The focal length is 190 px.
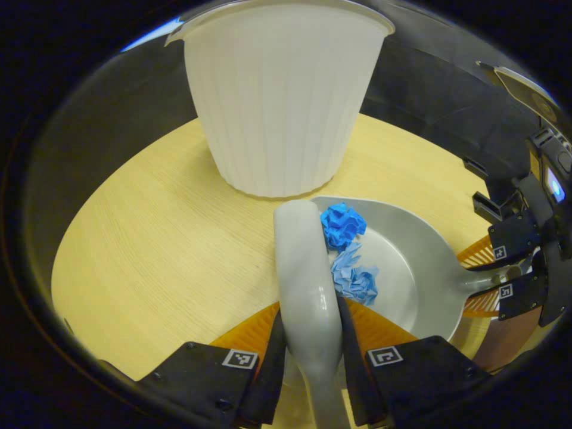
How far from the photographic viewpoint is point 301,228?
132 mm

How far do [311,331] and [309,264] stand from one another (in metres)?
0.048

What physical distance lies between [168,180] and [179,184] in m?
0.028

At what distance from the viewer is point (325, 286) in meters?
0.109

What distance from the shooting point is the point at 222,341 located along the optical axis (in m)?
0.078

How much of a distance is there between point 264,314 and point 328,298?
4.6cm

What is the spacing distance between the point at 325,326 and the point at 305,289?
0.029 metres

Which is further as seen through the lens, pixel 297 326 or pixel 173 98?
pixel 173 98

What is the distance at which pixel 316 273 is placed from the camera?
0.371 ft

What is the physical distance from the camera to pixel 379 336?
0.072m

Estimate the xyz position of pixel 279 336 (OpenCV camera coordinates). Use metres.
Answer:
(-0.006, 0.080, 0.089)

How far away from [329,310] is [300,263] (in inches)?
1.51

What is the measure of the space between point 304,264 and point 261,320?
5.1 centimetres

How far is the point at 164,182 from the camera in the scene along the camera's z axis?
0.240 m

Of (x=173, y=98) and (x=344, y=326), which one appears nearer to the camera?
(x=344, y=326)

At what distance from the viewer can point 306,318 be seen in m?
0.097

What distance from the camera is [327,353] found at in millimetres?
83

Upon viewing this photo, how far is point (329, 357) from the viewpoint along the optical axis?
0.082 m

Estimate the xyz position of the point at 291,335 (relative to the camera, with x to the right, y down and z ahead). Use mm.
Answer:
(0, 84, 96)

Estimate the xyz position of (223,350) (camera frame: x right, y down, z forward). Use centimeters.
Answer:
(-3.2, 7.1, 6.4)
